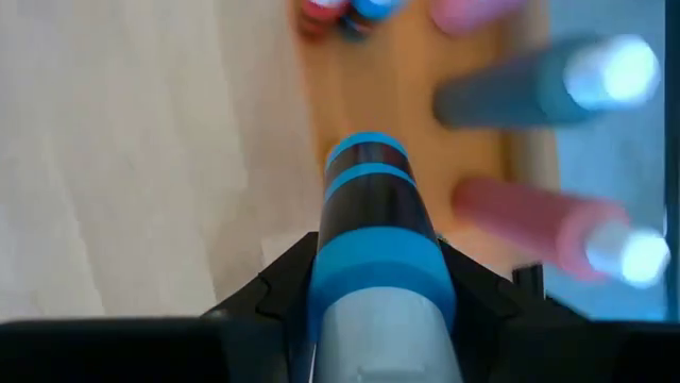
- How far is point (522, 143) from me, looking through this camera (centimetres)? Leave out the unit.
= 31.5
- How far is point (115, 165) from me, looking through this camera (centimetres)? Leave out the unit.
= 27.9
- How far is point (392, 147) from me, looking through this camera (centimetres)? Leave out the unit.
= 11.9
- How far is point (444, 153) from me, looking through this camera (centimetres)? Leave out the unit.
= 32.1
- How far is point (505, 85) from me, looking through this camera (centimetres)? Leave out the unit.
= 21.3
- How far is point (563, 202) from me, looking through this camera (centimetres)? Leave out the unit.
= 21.1
